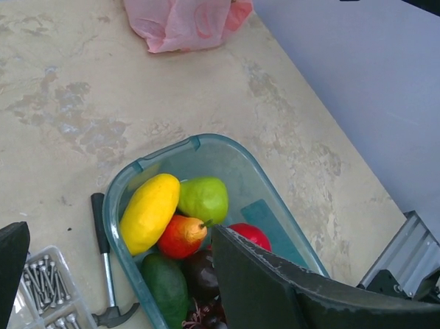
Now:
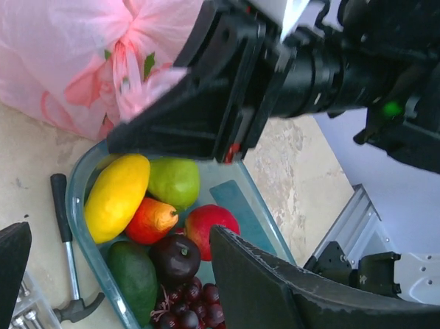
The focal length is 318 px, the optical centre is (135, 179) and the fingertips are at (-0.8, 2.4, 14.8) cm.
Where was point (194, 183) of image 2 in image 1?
[221, 201]
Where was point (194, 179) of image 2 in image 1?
[221, 196]
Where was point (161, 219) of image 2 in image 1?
[191, 231]
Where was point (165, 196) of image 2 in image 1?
[195, 213]
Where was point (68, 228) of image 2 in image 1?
[106, 240]
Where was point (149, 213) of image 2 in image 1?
[179, 226]
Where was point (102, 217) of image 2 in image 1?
[135, 229]
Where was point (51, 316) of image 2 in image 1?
[90, 320]
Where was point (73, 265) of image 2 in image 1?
[110, 275]
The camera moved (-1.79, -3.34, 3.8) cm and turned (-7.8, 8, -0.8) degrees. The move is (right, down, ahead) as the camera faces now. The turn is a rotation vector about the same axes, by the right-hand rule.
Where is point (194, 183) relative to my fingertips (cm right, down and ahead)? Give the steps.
In image 1: (221, 201)
Lens distortion: small
With the camera's turn undone = (221, 201) rotated by (7.8, -8, 0.8) degrees = (175, 158)
Disparity in y = 158 - 183 = -25 px
Pixels from centre = 158 - 179 = -21 px
Depth = (focal length * move down - pixels from centre * move ahead) / disparity = (318 * (-3.34) - (-21) * 3.8) / (-25) = (-1062.12 - (-79.8)) / (-25) = -982.32 / (-25) = 39.3 cm
Right of the camera = (x - centre x) * depth / focal length = (194 - 135) * 39.3 / 318 = 7.3 cm
Down from the camera = (y - centre y) * depth / focal length = (183 - 179) * 39.3 / 318 = 0.5 cm
Offset = (right, down, depth) - fingertips = (7.3, 0.5, 39.3) - (-0.8, 2.4, 14.8) = (8.1, -1.9, 24.5) cm
If I closed now, would that point be between the fingertips? no
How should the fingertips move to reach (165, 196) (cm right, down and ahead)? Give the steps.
In image 1: (195, 213)
Lens distortion: small
With the camera's turn undone = (195, 213) rotated by (7.8, -8, 0.8) degrees = (149, 170)
Disparity in y = 170 - 196 = -26 px
Pixels from centre = 170 - 179 = -9 px
Depth = (focal length * move down - pixels from centre * move ahead) / disparity = (318 * (-3.34) - (-9) * 3.8) / (-26) = (-1062.12 - (-34.2)) / (-26) = -1027.92 / (-26) = 39.5 cm
Right of the camera = (x - centre x) * depth / focal length = (165 - 135) * 39.5 / 318 = 3.7 cm
Down from the camera = (y - centre y) * depth / focal length = (196 - 179) * 39.5 / 318 = 2.1 cm
Offset = (right, down, depth) - fingertips = (3.7, 2.1, 39.5) - (-0.8, 2.4, 14.8) = (4.5, -0.3, 24.7) cm
If I closed now, would that point be between the fingertips? no
